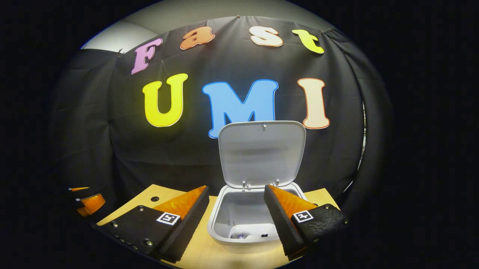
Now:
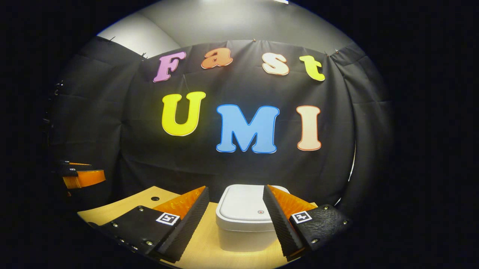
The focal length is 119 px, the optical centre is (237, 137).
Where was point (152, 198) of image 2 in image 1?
[152, 198]
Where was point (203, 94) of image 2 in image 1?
[185, 75]
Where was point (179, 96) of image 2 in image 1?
[159, 83]
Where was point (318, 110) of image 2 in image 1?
[322, 83]
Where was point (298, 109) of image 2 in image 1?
[300, 82]
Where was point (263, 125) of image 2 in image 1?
[261, 102]
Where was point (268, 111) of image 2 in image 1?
[265, 86]
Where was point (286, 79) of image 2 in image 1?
[280, 51]
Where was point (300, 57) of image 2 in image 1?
[293, 30]
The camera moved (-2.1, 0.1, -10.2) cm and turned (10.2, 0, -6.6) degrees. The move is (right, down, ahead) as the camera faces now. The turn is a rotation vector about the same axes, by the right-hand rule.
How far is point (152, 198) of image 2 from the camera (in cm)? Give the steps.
Match in image 1: (152, 198)
Lens distortion: too large to triangulate
Estimated depth ≈ 48.8 cm
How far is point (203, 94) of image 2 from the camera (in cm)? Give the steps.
Match in image 1: (185, 75)
Lens distortion: too large to triangulate
Estimated depth ≈ 63.6 cm
